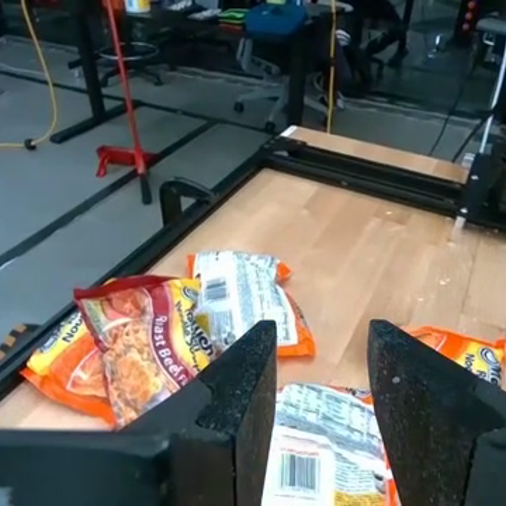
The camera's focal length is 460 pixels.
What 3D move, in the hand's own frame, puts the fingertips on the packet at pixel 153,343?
11.2 centimetres to the left / 13.6 centimetres down / 22.6 centimetres forward
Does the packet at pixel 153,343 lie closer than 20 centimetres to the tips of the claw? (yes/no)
no
